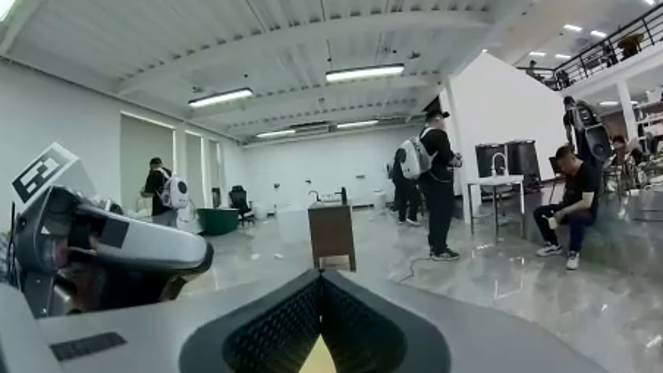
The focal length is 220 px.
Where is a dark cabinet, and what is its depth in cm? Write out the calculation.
Location: (332, 232)
Edge pixels: (311, 238), (352, 234)
Span in pixels = √((352 − 311)² + (238 − 234)²) = 41 px
Actual span ≈ 43.6 cm
Depth = focal length × actual span / span in pixels = 220 × 43.6 / 41 = 234.0 cm
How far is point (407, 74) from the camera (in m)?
3.953
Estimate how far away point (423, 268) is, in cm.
205.5
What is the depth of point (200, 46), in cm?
243.3
